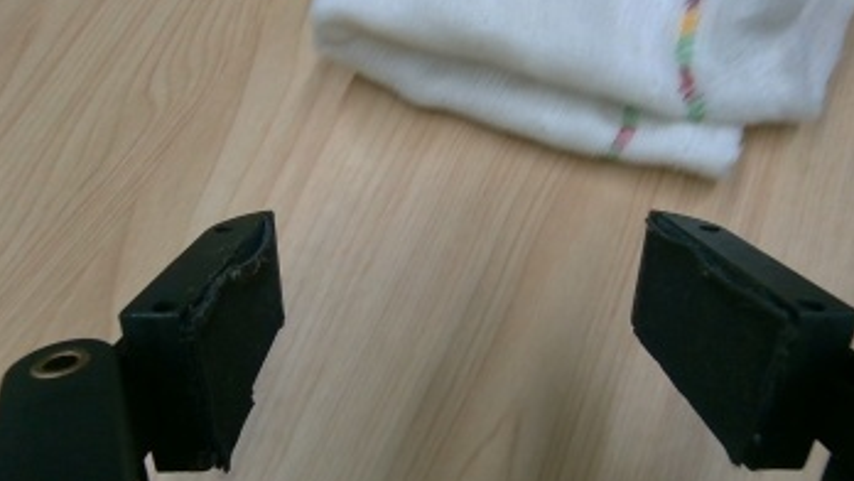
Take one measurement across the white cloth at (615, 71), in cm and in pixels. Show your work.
True size ≈ 13.5 cm
Edges: (357, 71), (830, 71)
Size in the image = 830 − 357 = 473 px
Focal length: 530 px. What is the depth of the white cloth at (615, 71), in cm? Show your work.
Depth = focal length × true size / size in the image = 530 × 13.5 / 473 = 15.1 cm
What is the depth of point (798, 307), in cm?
6.6
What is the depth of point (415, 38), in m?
0.148
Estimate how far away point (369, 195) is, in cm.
16.1
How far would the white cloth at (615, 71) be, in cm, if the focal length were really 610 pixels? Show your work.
Depth = focal length × true size / size in the image = 610 × 13.5 / 473 = 17.4 cm
